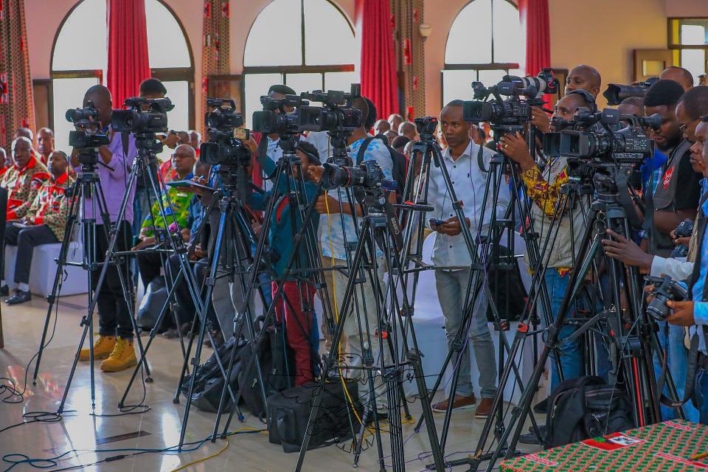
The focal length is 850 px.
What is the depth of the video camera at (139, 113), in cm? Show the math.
Edges: (113, 109), (172, 109)
True span ≈ 28.9 cm
Span in pixels = 172 − 113 = 59 px
Distance from the camera = focal length × true span / span in pixels = 850 × 28.9 / 59 = 416.4 cm
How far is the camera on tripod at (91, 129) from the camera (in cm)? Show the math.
Edges: (70, 109), (76, 165)
True span ≈ 30.2 cm
Span in pixels = √((76 − 70)² + (165 − 109)²) = 56 px
Distance from the camera = focal length × true span / span in pixels = 850 × 30.2 / 56 = 458.4 cm
